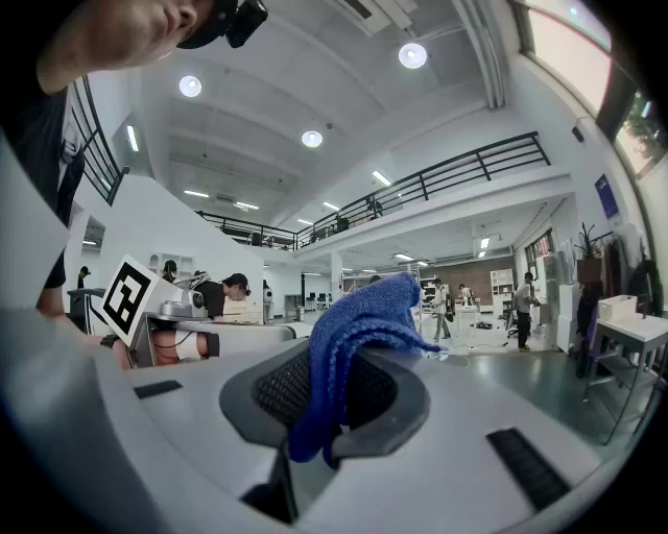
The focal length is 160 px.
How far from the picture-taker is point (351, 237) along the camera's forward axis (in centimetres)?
417.0

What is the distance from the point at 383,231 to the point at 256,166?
17.049 ft

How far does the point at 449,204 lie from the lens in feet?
7.749

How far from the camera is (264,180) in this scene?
575.0 centimetres

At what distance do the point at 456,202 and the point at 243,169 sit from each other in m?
6.785

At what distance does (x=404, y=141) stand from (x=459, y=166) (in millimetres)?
1685

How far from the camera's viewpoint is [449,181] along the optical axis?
8.346 ft

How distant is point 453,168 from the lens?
7.984 ft

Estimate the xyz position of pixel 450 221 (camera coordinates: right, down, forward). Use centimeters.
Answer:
(212.8, -76.9, 243.9)

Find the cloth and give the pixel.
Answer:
[360,313]

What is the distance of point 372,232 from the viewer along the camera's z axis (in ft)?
12.109

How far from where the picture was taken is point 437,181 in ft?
8.710

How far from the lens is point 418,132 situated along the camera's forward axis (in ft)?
9.769

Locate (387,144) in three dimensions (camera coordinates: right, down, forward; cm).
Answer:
(147.1, -324.4, 355.5)
